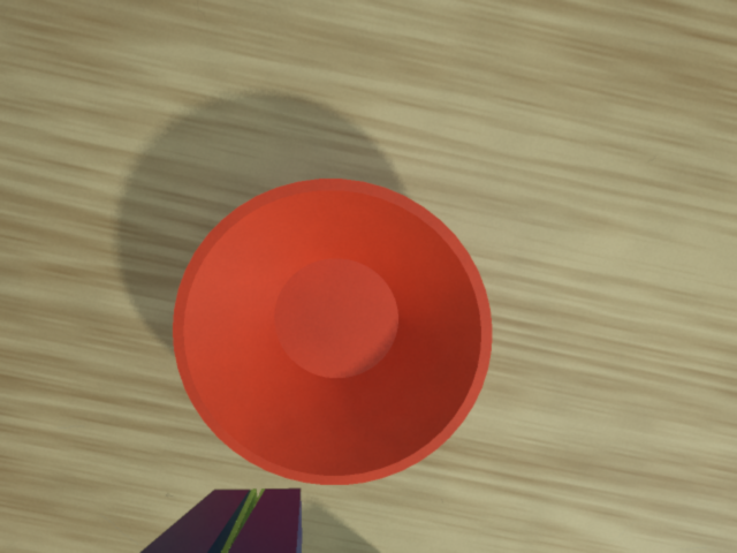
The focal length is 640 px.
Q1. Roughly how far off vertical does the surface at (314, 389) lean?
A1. ~47 deg

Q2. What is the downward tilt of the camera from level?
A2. ~78 deg

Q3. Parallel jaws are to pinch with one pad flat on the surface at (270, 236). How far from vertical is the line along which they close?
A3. ~43 deg

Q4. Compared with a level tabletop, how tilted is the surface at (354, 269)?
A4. ~1 deg

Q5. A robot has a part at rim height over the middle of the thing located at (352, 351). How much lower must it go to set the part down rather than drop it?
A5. ~2.4 cm

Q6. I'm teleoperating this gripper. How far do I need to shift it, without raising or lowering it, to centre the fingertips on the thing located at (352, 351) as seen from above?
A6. ~1.2 cm

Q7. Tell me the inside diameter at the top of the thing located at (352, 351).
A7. ~9.5 cm

